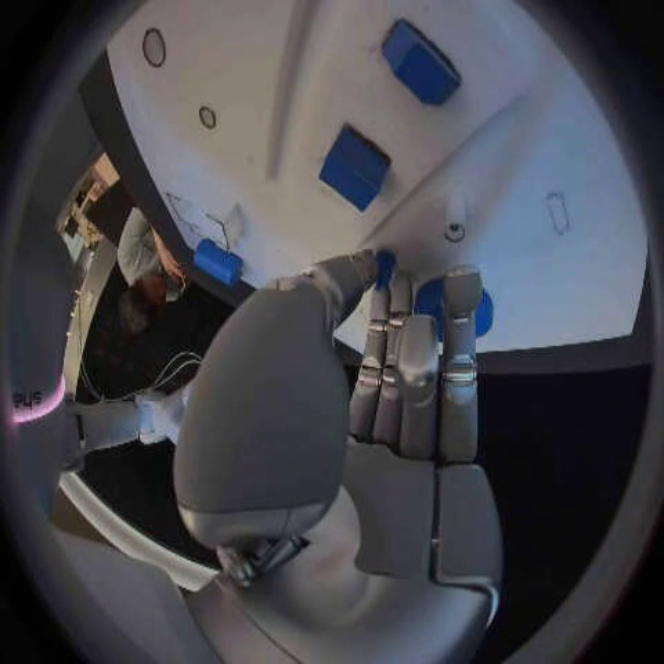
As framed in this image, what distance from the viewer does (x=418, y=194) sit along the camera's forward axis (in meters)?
0.079

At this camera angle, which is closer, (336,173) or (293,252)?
(336,173)

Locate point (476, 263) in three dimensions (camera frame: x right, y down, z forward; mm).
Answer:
(89, -35, 95)

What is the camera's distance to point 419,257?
114mm

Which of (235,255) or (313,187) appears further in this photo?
(235,255)

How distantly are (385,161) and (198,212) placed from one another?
172 mm

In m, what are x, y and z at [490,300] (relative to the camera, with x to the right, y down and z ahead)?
(0.108, -0.018, 0.103)

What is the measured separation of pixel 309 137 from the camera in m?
0.070

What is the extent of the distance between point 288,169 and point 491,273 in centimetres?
13.6

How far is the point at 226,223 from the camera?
0.436ft

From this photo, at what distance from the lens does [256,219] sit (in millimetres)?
145

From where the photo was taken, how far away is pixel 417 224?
0.310 ft

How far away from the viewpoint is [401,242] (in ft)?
0.362

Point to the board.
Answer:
[541, 166]

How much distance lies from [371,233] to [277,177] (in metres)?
0.067

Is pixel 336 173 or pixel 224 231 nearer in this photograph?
pixel 336 173

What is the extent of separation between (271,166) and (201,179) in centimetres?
7.4

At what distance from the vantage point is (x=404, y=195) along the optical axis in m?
0.074
